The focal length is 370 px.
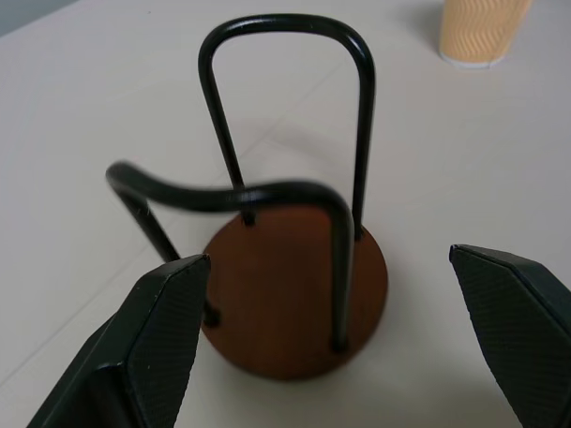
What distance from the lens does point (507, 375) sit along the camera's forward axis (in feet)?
0.252

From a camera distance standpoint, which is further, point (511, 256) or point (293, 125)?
point (293, 125)

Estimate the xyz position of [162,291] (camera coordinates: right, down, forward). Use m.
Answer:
(-0.024, 0.015, 0.073)

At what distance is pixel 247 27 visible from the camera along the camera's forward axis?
12.1 centimetres

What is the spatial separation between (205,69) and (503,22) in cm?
26.3

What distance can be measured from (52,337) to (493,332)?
0.215 meters

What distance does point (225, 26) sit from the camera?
12.2 centimetres

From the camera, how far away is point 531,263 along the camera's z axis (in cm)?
7.8

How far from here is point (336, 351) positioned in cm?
16.4

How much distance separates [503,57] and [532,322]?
32.8 cm

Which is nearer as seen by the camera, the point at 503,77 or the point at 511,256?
the point at 511,256

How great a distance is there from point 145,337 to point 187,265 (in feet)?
0.089

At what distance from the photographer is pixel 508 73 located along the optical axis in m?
0.308

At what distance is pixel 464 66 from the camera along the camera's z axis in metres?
0.313

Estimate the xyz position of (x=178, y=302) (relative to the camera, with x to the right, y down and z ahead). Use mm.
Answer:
(-23, 19, 79)

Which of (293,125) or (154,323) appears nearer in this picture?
(154,323)

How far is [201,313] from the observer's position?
0.316 feet

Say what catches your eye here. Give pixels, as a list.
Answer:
- holder [294, 299]
